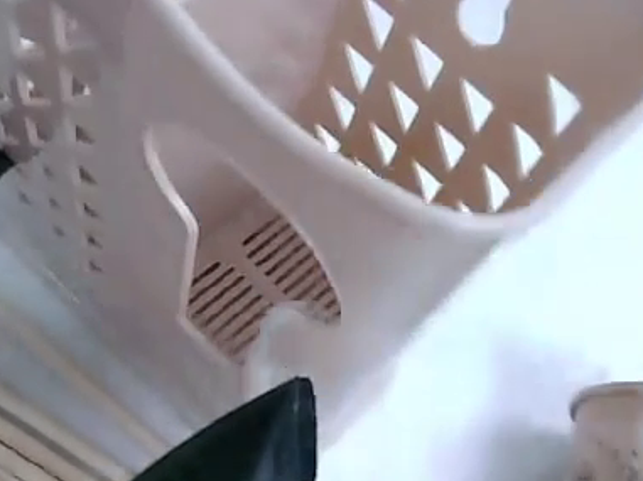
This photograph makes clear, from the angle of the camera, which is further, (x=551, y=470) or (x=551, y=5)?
(x=551, y=470)

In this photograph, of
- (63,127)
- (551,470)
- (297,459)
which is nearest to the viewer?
(297,459)

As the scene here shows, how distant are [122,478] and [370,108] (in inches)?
5.58

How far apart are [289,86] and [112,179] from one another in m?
0.10

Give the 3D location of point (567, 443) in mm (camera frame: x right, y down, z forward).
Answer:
(91, 74, 272)

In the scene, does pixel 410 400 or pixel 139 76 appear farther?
pixel 410 400

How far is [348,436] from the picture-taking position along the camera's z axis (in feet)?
0.84

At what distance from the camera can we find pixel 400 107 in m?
0.25

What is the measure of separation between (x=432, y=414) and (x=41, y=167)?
0.15 meters

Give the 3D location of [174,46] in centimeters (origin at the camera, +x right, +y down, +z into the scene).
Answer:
(-2.5, -3.3, 13.3)

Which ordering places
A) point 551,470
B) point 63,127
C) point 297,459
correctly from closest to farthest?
point 297,459 → point 63,127 → point 551,470

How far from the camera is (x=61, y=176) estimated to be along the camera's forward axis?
7.96 inches

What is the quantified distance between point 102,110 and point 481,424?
0.17 meters

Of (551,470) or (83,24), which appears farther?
(551,470)

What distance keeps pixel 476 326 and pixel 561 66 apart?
0.12 m

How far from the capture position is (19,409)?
237 millimetres

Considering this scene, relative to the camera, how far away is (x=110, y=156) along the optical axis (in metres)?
0.18

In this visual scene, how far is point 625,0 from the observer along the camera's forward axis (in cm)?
17.1

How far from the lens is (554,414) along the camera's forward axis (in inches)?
10.90

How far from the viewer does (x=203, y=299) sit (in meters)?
0.26

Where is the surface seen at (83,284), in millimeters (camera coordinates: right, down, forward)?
(-75, 14, 245)

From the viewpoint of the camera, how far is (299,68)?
0.25 metres

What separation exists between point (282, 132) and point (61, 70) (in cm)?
6.5
